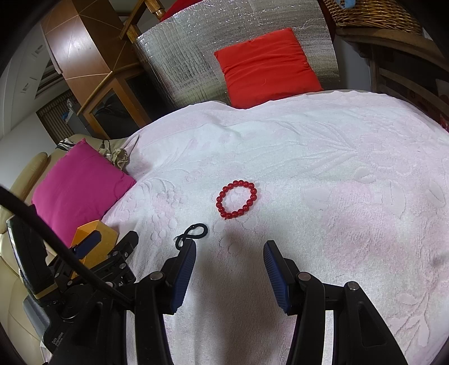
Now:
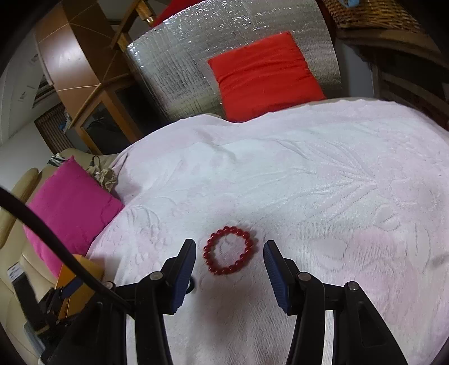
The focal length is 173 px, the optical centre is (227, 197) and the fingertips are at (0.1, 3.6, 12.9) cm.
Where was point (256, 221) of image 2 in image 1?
[259, 177]
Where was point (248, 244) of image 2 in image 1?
[253, 192]
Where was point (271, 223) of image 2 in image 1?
[270, 177]
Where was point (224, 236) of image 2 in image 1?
[233, 189]
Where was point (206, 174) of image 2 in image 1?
[215, 148]
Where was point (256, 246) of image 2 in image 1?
[259, 194]
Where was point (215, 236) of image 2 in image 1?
[226, 188]
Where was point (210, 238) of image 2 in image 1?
[222, 190]
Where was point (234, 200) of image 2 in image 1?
[240, 165]
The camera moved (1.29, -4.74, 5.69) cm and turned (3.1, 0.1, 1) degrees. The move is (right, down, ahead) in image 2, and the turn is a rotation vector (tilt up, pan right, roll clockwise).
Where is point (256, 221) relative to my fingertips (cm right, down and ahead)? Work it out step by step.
Match in image 1: (259, 177)
Lens distortion: small
With the camera's turn undone = (259, 177) rotated by (-3.1, -0.1, -1) degrees = (258, 186)
Parallax in y = 186 − 221 = -35 px
Pixels from centre = 186 − 197 = -11 px
Depth = (focal length × move down − pixels from centre × move ahead) / parallax = (173 × (-4.74) − (-11) × 5.69) / (-35) = (-820.02 − (-62.59)) / (-35) = -757.43 / (-35) = 21.6 cm
Right of the camera ≈ 3.8 cm
Down from the camera ≈ 3.0 cm
Offset = (right, down, depth) − fingertips = (3.8, 3.0, 21.6) − (0.1, 3.6, 12.9) = (3.7, -0.6, 8.7) cm
Between the fingers? no
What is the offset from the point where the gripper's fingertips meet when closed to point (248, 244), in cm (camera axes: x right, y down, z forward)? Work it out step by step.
Match in image 1: (253, 192)
Lens distortion: small
With the camera's turn undone = (253, 192) rotated by (-3.1, -0.1, -1) degrees = (253, 201)
Parallax in y = 201 − 244 = -43 px
Pixels from centre = 201 − 197 = 4 px
Depth = (focal length × move down − pixels from centre × move ahead) / parallax = (173 × (-4.74) − 4 × 5.69) / (-43) = (-820.02 − 22.76) / (-43) = -842.78 / (-43) = 19.6 cm
Right of the camera = (x − centre x) × depth / focal length = (248 − 227) × 19.6 / 173 = 2.4 cm
Down from the camera = (y − centre y) × depth / focal length = (244 − 197) × 19.6 / 173 = 5.3 cm
Offset = (right, down, depth) − fingertips = (2.4, 5.3, 19.6) − (0.1, 3.6, 12.9) = (2.3, 1.7, 6.7) cm
Between the fingers? no
